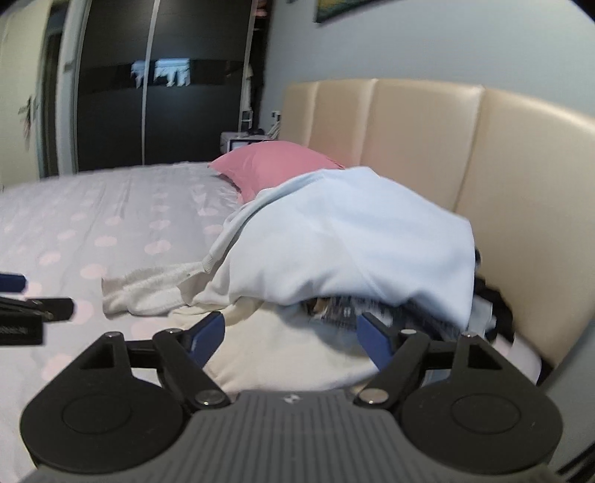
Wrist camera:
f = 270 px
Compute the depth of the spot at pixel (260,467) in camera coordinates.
It's roughly 3.9 cm from the lens.
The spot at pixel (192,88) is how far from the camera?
204.1 cm or so.
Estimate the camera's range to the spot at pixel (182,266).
About 61.0 cm.
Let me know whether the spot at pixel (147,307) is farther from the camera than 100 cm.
no
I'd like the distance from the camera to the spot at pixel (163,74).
I'd estimate 187.9 cm.
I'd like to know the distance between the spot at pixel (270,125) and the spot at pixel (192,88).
Estimated: 80.8 cm.
